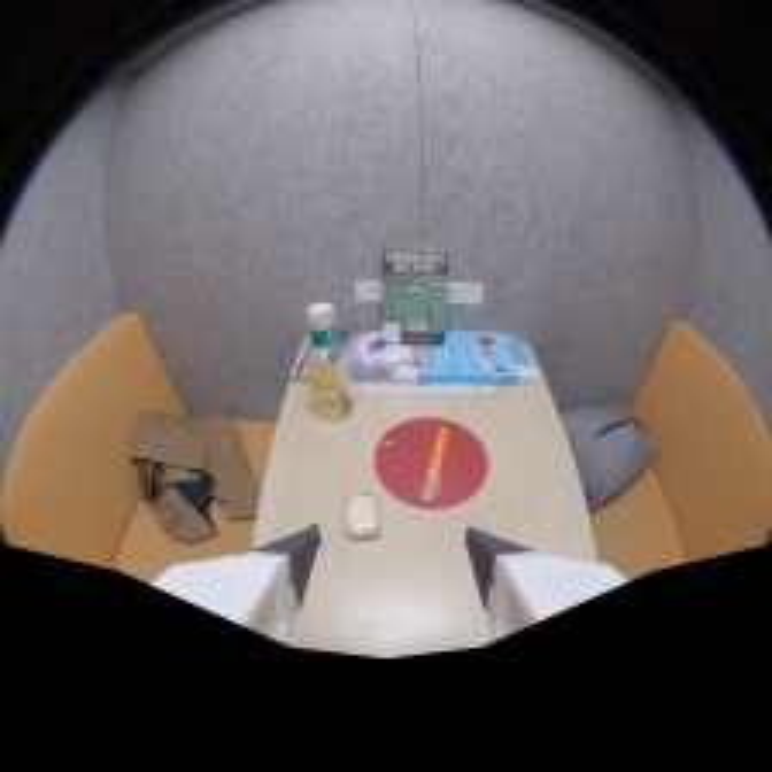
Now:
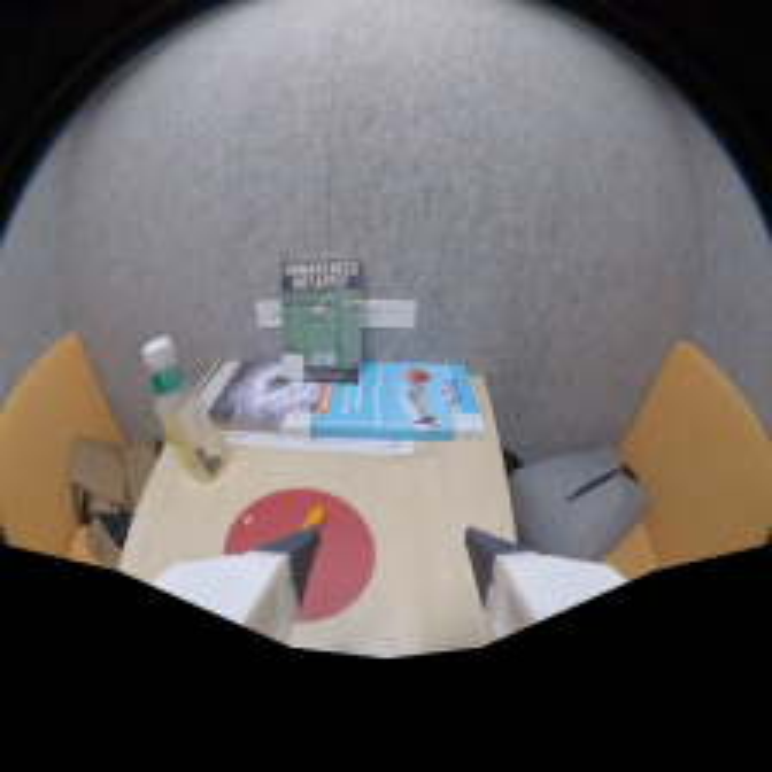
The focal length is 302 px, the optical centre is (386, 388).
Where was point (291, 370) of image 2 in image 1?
[389, 335]
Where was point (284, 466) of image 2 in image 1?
[403, 405]
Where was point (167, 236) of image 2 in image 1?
[265, 220]
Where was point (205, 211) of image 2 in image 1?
[308, 202]
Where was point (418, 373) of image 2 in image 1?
[484, 339]
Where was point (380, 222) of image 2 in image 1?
[460, 224]
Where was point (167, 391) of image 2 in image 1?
[324, 345]
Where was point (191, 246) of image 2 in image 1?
[293, 231]
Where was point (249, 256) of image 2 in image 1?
[352, 244]
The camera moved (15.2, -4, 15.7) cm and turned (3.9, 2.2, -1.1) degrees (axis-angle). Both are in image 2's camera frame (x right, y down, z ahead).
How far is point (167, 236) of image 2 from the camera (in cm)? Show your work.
Same point in image 1: (265, 220)
Lens distortion: too large to triangulate
Depth by eye ≈ 41.9 cm
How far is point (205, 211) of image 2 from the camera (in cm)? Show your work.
Same point in image 1: (308, 202)
Lens distortion: too large to triangulate
Depth by eye ≈ 40.3 cm
